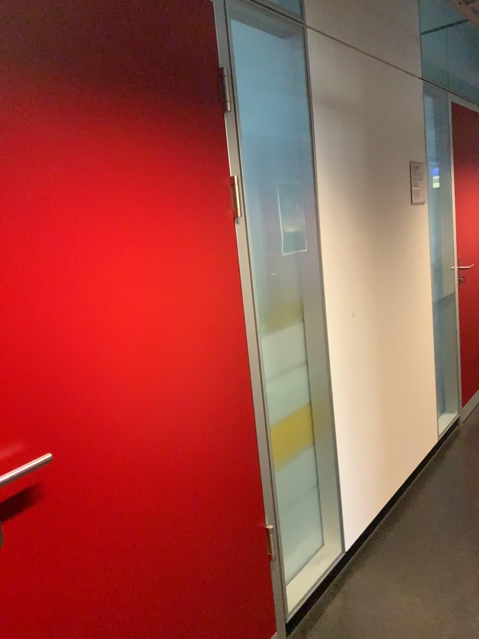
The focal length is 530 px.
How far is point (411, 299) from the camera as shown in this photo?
9.22 ft

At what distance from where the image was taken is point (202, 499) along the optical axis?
4.98ft

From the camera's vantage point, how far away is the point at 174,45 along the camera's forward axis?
54.8 inches

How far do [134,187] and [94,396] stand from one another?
1.67ft

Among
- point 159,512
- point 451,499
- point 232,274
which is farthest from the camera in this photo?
point 451,499

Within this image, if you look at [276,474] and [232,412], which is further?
[276,474]

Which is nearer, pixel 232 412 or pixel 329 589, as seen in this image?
pixel 232 412

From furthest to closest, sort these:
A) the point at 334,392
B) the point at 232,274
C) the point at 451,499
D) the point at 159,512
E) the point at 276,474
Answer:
the point at 451,499 → the point at 334,392 → the point at 276,474 → the point at 232,274 → the point at 159,512

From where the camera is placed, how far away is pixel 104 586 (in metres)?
1.24

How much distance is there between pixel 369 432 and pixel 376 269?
75 centimetres

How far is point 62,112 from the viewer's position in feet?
3.70

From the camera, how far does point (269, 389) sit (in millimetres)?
1969

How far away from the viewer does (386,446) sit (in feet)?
8.51

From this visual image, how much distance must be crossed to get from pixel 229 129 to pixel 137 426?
2.95ft

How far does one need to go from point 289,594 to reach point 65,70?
1868 mm

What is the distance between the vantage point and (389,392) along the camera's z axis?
2.61m

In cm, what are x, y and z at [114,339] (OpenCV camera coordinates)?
(-29, 6, 126)

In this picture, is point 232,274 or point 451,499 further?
point 451,499

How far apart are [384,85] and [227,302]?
5.10 ft

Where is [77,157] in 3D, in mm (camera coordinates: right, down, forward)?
(-352, -339, 1161)

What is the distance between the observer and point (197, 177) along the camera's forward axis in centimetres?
148

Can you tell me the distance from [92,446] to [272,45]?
4.94 feet

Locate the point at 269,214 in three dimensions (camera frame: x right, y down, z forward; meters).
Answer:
(0.12, -0.38, 2.04)
